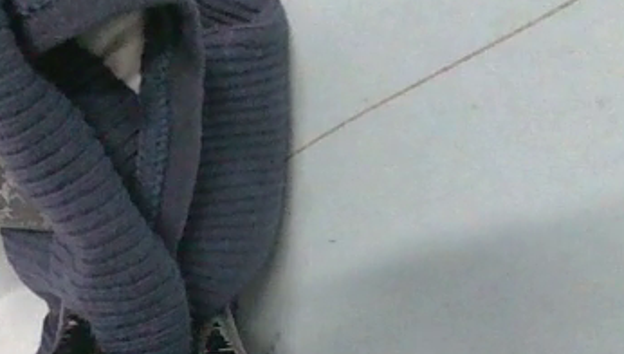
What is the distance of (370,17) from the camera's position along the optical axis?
0.118 metres

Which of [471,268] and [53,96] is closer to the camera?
[53,96]

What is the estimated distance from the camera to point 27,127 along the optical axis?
88mm

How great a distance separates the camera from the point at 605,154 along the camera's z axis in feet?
0.328

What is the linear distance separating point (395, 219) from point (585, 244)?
0.096 ft

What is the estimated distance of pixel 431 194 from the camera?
0.119m

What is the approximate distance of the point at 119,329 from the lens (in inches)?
3.85

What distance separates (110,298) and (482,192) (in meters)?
0.053

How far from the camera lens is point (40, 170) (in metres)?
0.089

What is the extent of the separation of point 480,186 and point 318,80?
0.032m

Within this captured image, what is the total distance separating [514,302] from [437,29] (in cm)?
3.9

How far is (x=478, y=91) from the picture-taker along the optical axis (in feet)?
0.359

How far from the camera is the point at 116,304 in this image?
96mm

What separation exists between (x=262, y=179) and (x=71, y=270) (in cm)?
4.0

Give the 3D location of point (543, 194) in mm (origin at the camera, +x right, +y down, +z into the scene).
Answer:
(29, 2, 106)

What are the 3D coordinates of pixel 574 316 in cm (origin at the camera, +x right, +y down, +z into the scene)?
(3.3, 1.8, 10.8)

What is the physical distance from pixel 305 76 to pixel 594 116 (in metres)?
0.047

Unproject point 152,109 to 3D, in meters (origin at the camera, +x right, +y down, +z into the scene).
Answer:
(-0.022, -0.009, 0.106)

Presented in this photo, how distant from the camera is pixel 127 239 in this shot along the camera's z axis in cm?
9.6

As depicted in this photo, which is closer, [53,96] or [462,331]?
[53,96]
